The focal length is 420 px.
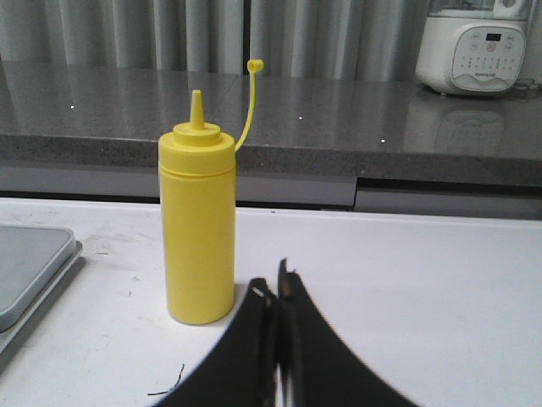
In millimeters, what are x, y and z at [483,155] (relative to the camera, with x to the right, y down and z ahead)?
(286, -50, 558)

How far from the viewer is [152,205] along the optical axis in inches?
23.34

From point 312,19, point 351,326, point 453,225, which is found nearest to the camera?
point 351,326

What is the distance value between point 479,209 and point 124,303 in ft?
1.614

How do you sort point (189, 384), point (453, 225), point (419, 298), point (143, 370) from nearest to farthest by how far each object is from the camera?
point (189, 384) < point (143, 370) < point (419, 298) < point (453, 225)

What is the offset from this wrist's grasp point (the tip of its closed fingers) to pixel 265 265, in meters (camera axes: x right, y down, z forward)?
(-0.006, 0.049, 0.354)

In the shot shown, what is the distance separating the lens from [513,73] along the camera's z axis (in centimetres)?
86.6

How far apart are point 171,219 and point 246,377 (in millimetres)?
278

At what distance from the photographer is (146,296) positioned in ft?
1.349

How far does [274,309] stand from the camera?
93 mm

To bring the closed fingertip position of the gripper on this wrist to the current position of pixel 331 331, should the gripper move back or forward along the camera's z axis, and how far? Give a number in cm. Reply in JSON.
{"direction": "back", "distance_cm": 3.3}

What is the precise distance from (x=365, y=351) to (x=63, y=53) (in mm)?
1132

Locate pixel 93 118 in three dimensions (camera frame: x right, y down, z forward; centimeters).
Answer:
(-26.9, -11.6, 64.5)

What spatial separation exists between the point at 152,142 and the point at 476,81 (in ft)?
2.254

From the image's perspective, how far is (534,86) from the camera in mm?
1074

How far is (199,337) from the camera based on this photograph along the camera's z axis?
1.191ft

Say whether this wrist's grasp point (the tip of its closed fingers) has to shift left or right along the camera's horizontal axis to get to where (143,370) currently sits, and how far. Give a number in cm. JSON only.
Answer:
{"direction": "left", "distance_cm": 10.1}

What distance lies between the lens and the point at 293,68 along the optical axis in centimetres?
112.7

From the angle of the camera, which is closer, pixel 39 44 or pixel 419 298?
pixel 419 298

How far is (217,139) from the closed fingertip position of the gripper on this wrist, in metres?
0.230

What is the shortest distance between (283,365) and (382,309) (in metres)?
0.341

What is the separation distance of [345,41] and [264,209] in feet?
2.236

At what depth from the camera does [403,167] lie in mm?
564

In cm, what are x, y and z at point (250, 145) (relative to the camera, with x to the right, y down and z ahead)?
(-2.5, -6.5, 55.9)

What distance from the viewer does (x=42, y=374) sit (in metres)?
0.320

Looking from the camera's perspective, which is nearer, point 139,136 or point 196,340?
point 196,340
